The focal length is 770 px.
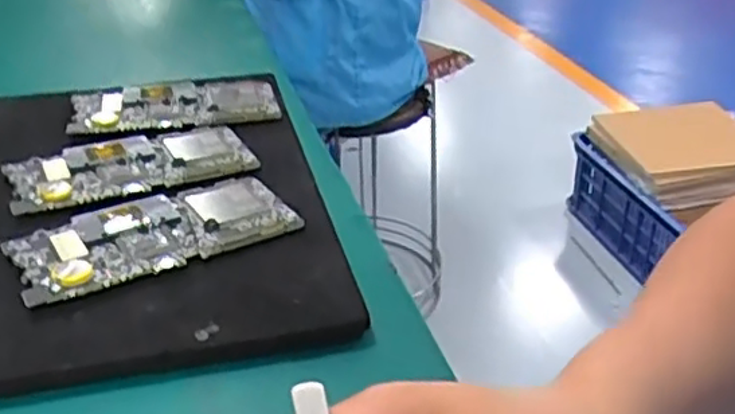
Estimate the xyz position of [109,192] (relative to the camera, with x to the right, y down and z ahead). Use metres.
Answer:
(-0.157, -0.009, 0.466)

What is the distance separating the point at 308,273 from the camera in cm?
41.0

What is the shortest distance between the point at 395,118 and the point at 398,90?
0.047 metres

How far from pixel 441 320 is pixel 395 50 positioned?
899 mm

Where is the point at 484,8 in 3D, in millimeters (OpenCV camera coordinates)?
(364, -617, 2395)

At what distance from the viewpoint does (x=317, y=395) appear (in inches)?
10.09

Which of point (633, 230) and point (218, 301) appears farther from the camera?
point (633, 230)

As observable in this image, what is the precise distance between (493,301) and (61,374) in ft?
5.125

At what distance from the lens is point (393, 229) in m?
1.572

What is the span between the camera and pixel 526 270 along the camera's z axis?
1782 millimetres

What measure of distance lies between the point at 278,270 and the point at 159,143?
0.169m

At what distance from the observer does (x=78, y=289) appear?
38.5cm

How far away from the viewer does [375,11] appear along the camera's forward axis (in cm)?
107.5

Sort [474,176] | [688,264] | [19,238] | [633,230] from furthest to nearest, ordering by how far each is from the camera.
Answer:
1. [474,176]
2. [633,230]
3. [19,238]
4. [688,264]

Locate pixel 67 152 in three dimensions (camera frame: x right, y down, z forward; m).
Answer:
(-0.197, -0.036, 0.501)

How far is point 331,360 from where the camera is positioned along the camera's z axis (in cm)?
37.2

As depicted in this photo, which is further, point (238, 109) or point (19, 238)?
point (238, 109)

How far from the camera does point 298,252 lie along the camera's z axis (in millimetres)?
426

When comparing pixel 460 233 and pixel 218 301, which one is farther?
pixel 460 233

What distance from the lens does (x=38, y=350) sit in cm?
35.5

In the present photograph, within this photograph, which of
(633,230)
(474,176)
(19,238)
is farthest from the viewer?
(474,176)

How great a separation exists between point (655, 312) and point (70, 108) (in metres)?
0.436

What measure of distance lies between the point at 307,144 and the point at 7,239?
0.692 feet
